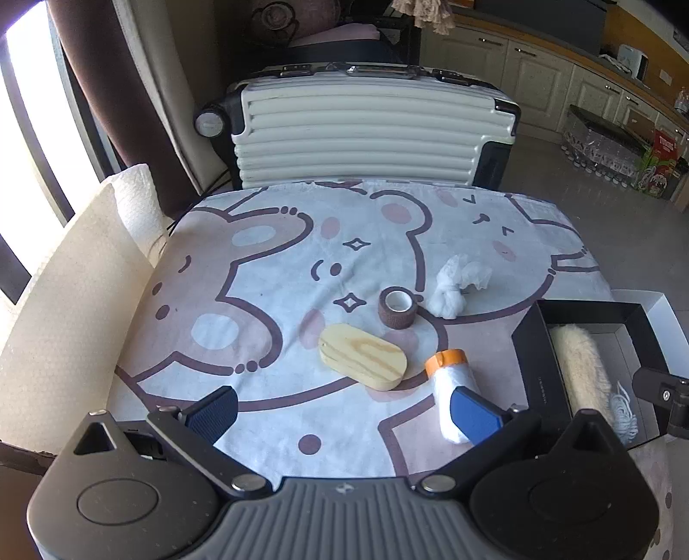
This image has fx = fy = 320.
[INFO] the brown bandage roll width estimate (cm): 4.3
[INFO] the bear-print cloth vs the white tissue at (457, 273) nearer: white tissue
